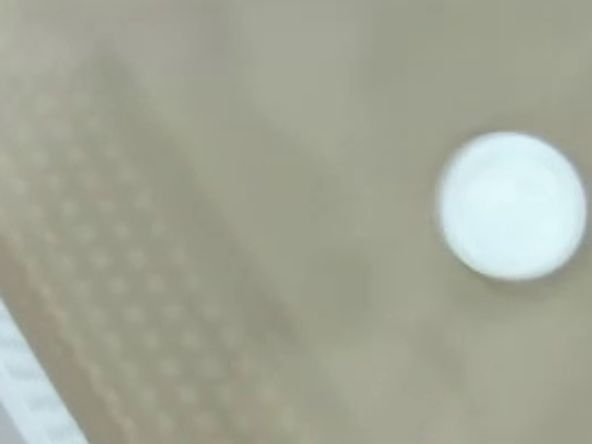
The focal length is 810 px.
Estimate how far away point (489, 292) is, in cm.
29.1
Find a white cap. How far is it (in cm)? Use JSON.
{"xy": [510, 193], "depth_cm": 28.6}
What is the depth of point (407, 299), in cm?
29.3
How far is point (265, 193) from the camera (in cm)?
29.9
